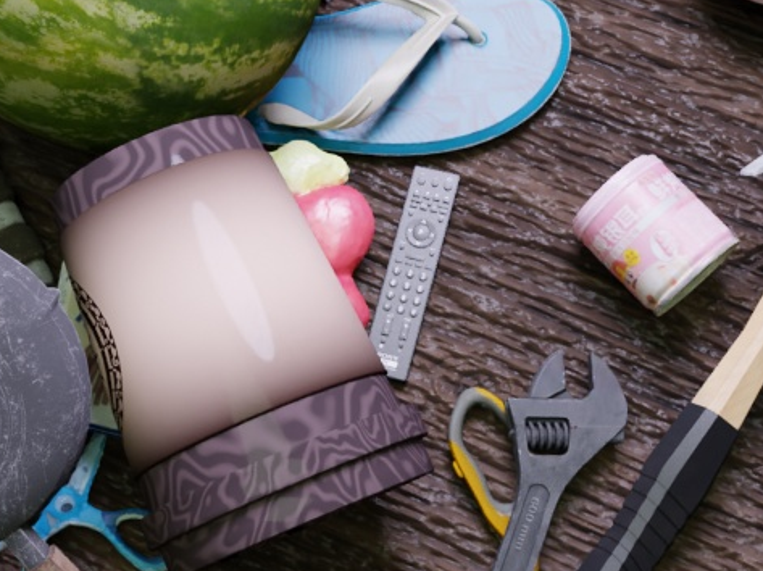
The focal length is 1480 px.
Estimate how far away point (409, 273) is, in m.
0.931
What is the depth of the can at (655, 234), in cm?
89.0
